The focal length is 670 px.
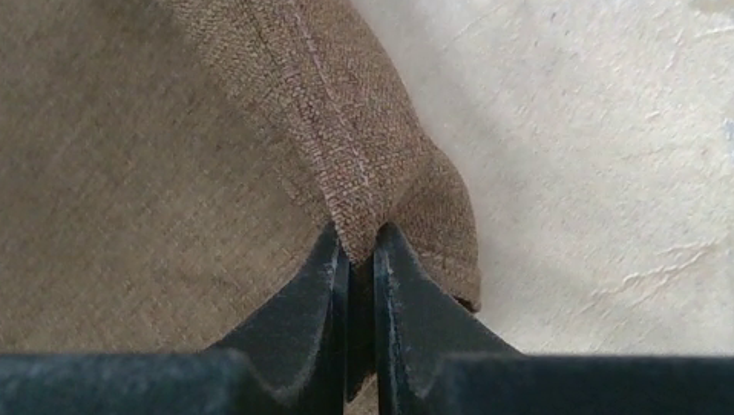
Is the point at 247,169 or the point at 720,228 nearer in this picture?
the point at 720,228

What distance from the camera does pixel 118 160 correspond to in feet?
0.759

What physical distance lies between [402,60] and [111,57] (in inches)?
4.03

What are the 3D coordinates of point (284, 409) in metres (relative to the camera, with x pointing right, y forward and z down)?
(-0.005, 0.044, 0.013)

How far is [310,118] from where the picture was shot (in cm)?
14.3

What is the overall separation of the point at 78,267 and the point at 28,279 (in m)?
0.023

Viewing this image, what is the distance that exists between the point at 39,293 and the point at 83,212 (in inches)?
1.43

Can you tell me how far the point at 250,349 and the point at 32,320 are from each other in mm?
200

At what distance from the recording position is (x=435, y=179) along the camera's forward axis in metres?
0.157

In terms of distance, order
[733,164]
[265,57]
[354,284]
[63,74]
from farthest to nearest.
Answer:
[63,74] → [733,164] → [265,57] → [354,284]

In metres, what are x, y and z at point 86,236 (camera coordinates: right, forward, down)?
(-0.100, 0.237, 0.010)

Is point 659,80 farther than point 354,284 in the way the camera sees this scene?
Yes

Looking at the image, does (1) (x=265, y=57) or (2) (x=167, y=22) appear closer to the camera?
(1) (x=265, y=57)

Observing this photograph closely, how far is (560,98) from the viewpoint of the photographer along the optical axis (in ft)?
0.653

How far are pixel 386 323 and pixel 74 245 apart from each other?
0.594ft

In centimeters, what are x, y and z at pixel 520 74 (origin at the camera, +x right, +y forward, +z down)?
(4.7, 20.1, -4.1)

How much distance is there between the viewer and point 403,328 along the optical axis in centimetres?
8.8

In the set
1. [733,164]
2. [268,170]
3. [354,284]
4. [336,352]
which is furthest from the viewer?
[268,170]

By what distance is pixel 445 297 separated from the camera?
0.327ft

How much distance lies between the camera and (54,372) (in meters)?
0.034

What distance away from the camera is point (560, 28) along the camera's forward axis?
0.198 metres

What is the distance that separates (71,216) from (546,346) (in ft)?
0.553

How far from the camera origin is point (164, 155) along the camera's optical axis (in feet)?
0.741
